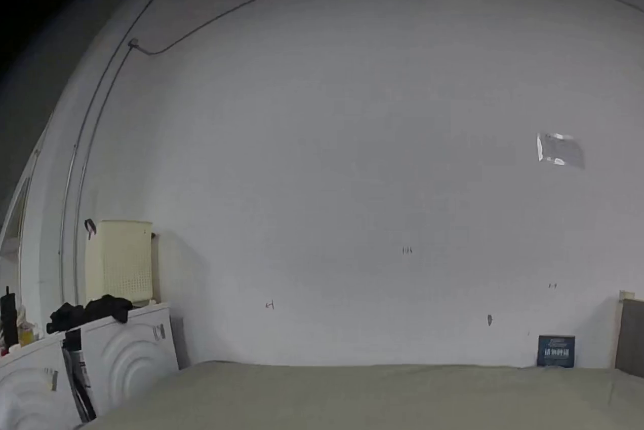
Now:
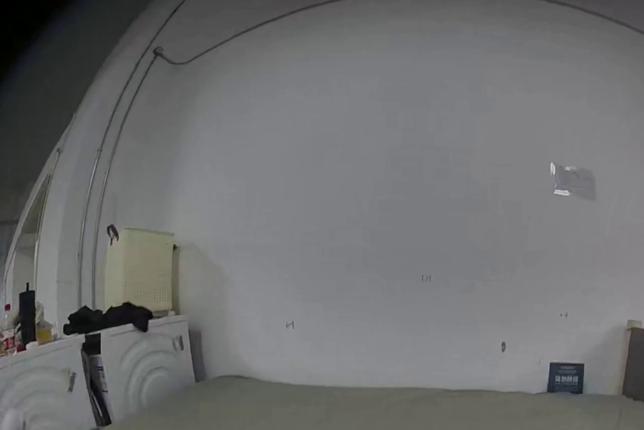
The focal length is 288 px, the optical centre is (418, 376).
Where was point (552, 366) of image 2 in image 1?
[541, 339]
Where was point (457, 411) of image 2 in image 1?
[442, 387]
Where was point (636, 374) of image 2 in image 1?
[629, 347]
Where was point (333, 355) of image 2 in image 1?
[315, 334]
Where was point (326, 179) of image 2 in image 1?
[303, 155]
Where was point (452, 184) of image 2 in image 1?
[433, 154]
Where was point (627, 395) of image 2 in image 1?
[620, 368]
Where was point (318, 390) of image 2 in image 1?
[300, 371]
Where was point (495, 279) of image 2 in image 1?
[480, 250]
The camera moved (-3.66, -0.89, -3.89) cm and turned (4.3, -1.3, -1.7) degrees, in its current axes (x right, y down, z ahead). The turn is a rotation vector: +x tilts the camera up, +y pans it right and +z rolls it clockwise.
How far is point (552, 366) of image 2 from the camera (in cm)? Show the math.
Match in image 1: (541, 339)
Lens distortion: too large to triangulate
Estimated depth ≈ 120.5 cm
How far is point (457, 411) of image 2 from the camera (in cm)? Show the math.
Match in image 1: (442, 387)
Lens distortion: small
Corrected for the turn = (442, 387) rotated by (-4.3, 1.3, 1.7) degrees = (448, 410)
Shift in x = 448 - 457 = -9 px, too small to triangulate
Estimated depth ≈ 94.6 cm
